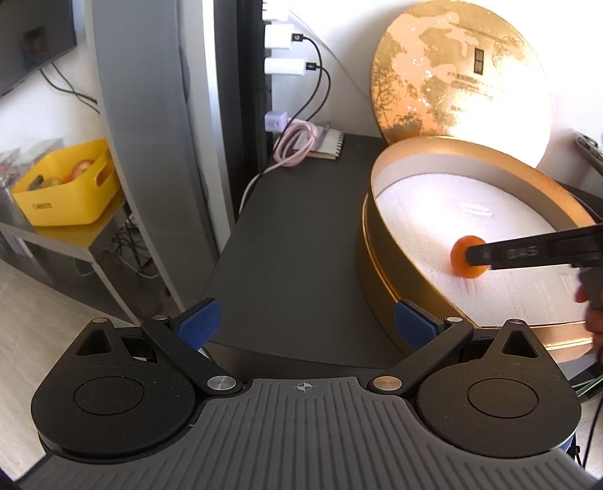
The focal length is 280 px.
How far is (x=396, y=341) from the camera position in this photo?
225 millimetres

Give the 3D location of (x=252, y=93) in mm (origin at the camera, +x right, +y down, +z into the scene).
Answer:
(-91, -234, 414)

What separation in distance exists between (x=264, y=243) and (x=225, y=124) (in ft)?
0.672

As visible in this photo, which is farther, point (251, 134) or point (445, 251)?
point (251, 134)

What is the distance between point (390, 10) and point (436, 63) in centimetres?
13.7

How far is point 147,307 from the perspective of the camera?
69.9cm

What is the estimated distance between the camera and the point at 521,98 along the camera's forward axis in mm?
338

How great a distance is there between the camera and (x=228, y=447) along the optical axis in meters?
0.039

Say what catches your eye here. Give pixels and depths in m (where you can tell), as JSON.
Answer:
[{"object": "gold lid", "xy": [460, 83], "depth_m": 0.355}, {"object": "black table", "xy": [286, 256], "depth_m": 0.303}, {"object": "yellow bin", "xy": [63, 184]}, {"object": "orange", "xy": [460, 253], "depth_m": 0.248}, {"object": "gold box", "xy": [380, 271], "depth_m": 0.230}]

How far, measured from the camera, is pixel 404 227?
31.9 centimetres

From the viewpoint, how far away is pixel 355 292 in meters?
0.271

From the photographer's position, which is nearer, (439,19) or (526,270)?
(526,270)

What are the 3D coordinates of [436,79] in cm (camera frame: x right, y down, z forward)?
(20.3, -24.8, 36.1)

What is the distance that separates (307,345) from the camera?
231mm

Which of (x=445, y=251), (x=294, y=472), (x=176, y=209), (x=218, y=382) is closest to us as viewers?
(x=294, y=472)

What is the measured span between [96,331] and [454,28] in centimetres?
53.9

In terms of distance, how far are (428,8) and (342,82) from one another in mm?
225

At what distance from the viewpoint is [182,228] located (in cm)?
49.4
